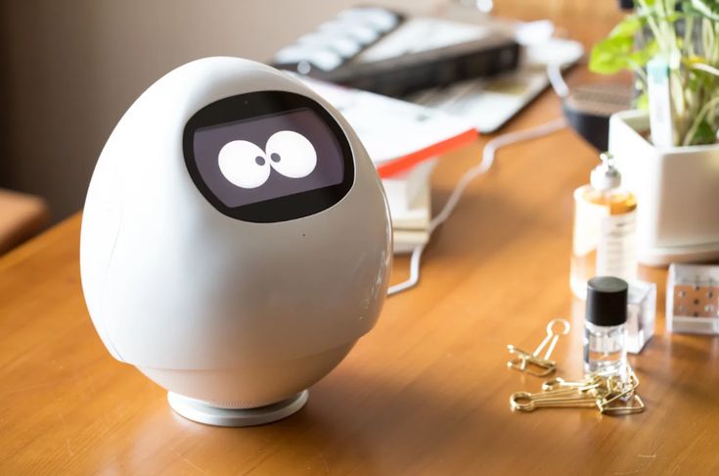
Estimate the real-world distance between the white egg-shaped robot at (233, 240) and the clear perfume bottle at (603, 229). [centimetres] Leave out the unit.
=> 35.6
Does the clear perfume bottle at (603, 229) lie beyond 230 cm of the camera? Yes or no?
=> No.
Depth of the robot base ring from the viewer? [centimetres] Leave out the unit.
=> 114.8
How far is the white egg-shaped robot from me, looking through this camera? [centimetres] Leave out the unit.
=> 104.7
